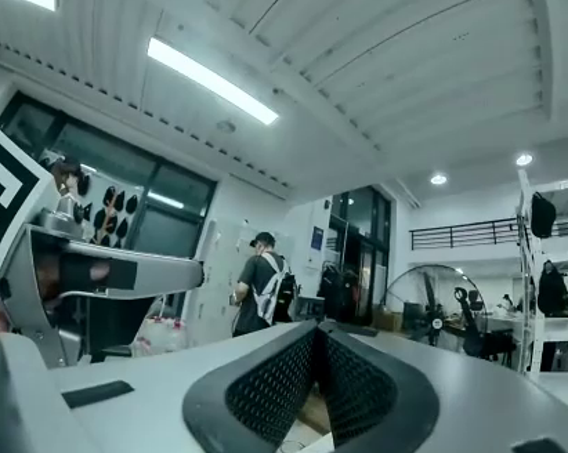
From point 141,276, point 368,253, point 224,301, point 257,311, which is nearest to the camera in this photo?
point 141,276

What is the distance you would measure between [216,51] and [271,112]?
2.528 feet

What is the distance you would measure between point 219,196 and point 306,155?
55.68 inches

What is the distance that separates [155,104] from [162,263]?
3.023 meters

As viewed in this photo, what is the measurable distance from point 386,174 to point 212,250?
2.343m

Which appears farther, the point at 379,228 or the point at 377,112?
the point at 379,228

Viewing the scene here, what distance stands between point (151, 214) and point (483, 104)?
410.5 centimetres

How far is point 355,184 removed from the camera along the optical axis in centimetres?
269.8

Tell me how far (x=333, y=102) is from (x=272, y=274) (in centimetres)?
167.5

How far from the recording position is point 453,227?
5.628 meters

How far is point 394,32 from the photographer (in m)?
0.991

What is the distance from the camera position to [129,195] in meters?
2.642

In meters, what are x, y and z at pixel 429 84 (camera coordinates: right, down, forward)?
(1.177, -1.206, 1.280)

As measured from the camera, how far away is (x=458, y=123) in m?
1.496

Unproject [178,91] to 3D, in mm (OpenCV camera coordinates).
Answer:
(-1217, -1477, 2020)

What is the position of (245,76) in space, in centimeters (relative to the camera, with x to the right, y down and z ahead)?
(-40.1, -139.0, 171.3)

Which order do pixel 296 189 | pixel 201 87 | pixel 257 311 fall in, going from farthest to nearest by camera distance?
pixel 296 189
pixel 201 87
pixel 257 311

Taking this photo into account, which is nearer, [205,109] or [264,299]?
[264,299]

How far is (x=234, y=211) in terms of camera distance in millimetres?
3199

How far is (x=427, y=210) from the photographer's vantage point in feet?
21.546

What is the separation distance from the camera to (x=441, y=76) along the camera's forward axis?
1.162 meters

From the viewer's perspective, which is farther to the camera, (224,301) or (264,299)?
(224,301)

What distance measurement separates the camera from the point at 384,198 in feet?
22.167
